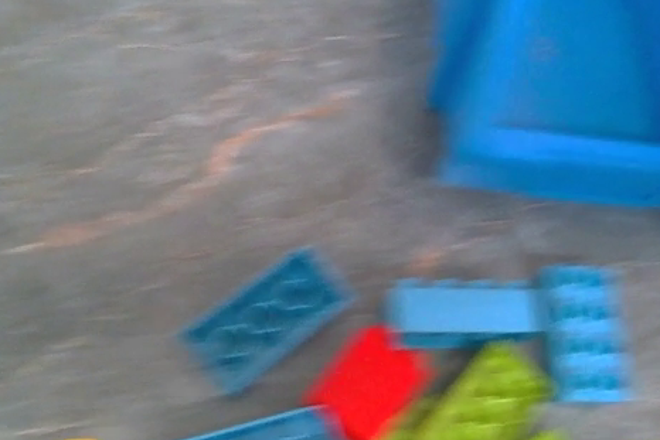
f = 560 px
Q1. In an unaltered print of this photo, which half, right or left, should you tell a friend to check for the small blue studded brick at x=585, y=324?
A1. right

Q2. In Hebrew reading order, which of the blue lego at x=286, y=303 or the small blue studded brick at x=585, y=324 would be read first?
A2. the small blue studded brick

